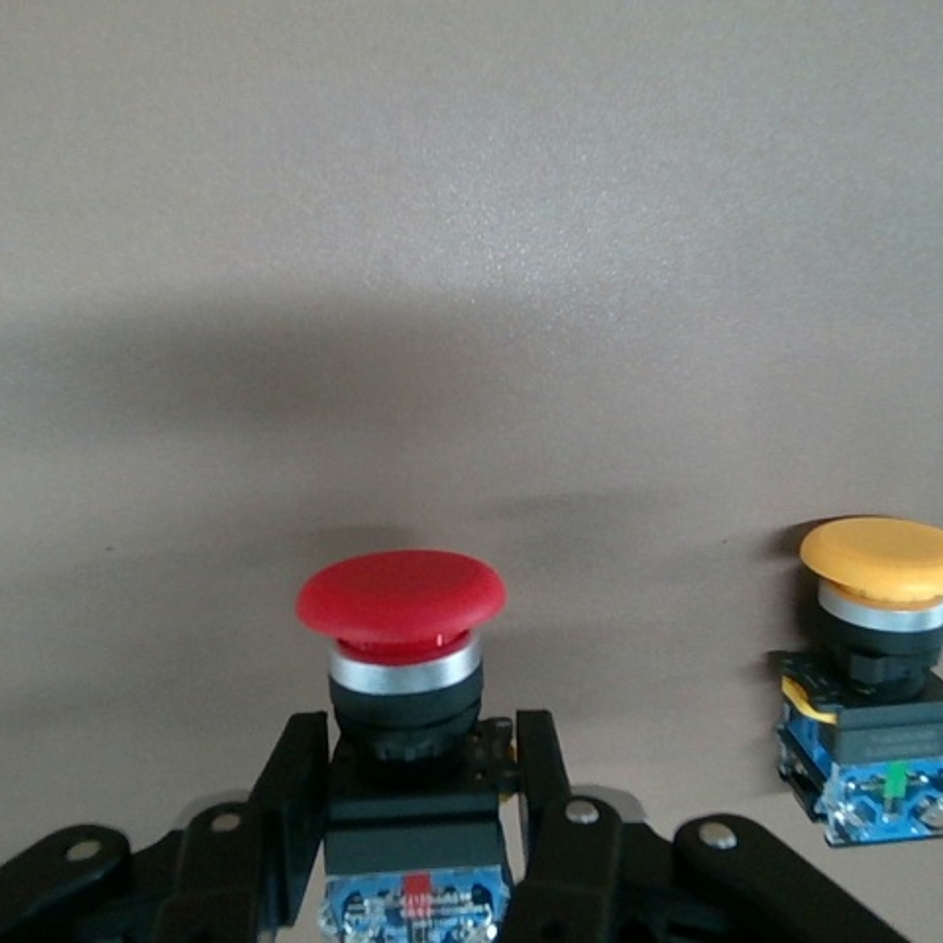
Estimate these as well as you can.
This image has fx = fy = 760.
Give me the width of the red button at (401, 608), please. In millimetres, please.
~38 mm

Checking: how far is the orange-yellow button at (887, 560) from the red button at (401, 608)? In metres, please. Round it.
~0.12 m

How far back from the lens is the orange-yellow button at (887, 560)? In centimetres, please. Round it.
~17 cm

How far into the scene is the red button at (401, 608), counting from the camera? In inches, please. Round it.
~5 in

